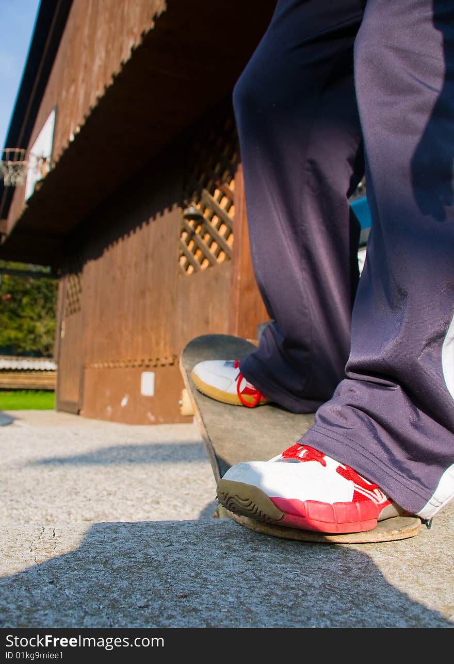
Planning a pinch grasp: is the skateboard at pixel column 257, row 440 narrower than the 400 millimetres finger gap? Yes.
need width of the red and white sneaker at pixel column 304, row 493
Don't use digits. One hundred eight millimetres.
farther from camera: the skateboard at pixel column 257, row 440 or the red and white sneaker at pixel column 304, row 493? The skateboard.
